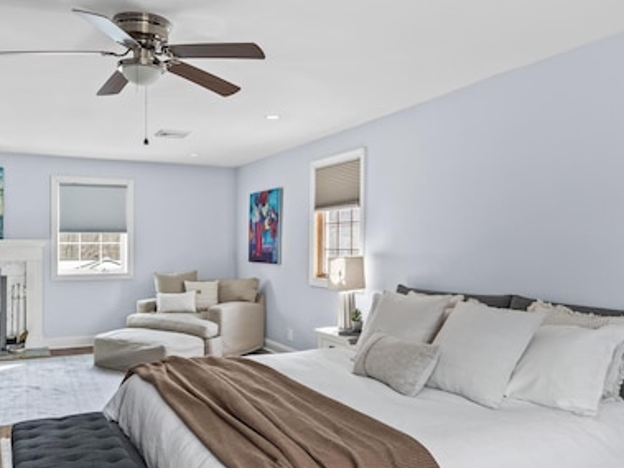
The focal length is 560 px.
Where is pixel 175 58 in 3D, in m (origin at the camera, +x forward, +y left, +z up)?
(2.87, 0.71, 0.90)

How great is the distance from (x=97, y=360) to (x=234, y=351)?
151cm

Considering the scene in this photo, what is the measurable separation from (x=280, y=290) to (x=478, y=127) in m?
3.35

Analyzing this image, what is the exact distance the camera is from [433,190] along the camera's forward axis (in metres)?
4.32

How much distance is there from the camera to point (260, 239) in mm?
7113

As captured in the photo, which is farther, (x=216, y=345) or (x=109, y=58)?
(x=216, y=345)

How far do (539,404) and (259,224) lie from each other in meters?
5.00

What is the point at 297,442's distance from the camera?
197cm

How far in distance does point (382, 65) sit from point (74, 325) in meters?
5.38

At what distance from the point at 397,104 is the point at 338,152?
1.12 metres

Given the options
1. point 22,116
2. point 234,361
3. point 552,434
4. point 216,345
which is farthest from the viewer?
point 216,345

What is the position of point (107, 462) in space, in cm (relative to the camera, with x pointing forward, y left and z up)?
(227, 86, -96)

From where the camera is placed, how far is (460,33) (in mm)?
3082

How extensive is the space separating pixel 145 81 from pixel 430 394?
213 centimetres

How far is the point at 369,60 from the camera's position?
3.46 meters

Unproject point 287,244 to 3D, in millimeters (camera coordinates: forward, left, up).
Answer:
(6488, 298, -130)

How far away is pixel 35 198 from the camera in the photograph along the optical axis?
6794mm

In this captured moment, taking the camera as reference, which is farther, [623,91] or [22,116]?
[22,116]

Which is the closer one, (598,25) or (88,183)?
(598,25)

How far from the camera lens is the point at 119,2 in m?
2.61

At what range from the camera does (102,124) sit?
16.8ft

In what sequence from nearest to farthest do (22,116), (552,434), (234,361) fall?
(552,434), (234,361), (22,116)

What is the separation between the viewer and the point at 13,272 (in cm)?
660
